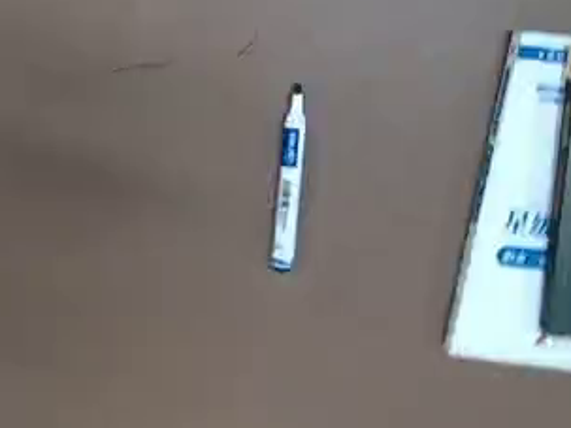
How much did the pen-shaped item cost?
Can't tell from the photo.
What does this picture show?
A white and blue marker lies on a plain brownish surface, with a white and blue printed item and a dark object partly in view at the right edge.
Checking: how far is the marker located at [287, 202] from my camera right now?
It's 20.8 inches away.
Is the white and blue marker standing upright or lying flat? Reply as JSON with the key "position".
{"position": "lying flat"}
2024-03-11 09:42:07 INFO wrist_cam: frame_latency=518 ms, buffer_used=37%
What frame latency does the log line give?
518 ms
